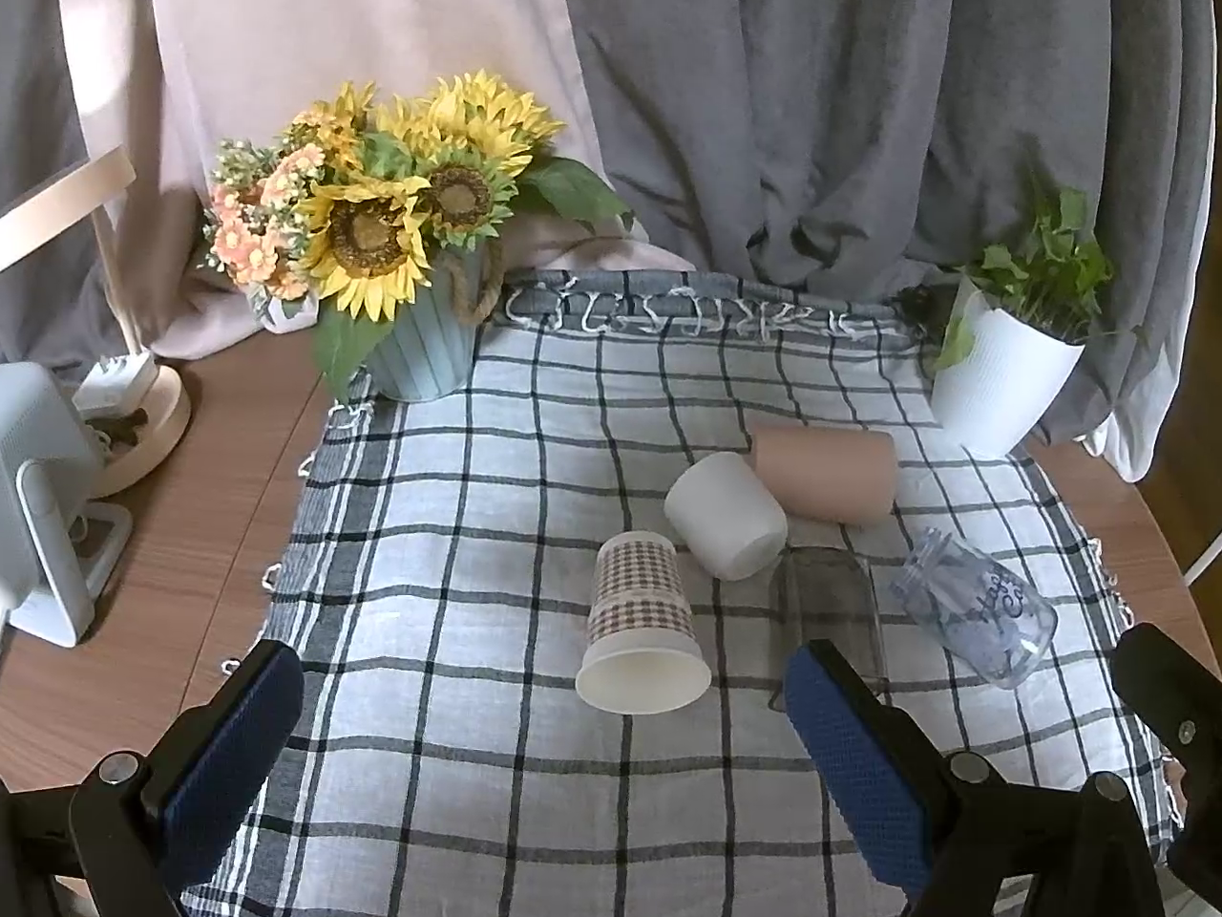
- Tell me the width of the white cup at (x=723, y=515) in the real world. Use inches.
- 2.6 inches.
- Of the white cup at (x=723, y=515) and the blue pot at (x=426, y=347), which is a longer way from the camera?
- The blue pot.
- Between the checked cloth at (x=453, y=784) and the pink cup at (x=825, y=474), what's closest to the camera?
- The checked cloth.
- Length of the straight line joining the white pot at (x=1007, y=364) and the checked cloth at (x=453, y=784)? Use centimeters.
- 53.1 centimeters.
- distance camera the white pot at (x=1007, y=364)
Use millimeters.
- 382 millimeters.
